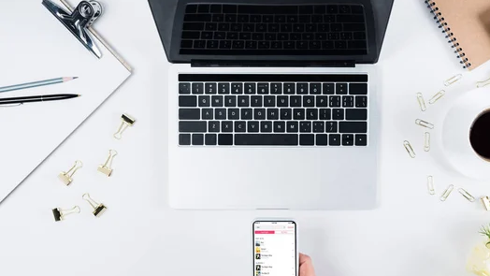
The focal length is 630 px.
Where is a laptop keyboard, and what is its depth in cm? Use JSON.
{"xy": [273, 109], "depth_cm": 90.6}
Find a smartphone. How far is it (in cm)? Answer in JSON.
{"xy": [274, 265], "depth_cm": 90.6}
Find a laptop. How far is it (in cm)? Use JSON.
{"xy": [273, 99], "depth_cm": 90.5}
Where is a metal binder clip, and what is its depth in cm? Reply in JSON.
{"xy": [79, 21], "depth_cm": 90.5}
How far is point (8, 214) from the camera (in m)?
0.944
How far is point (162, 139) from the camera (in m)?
0.937
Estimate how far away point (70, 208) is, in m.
0.944
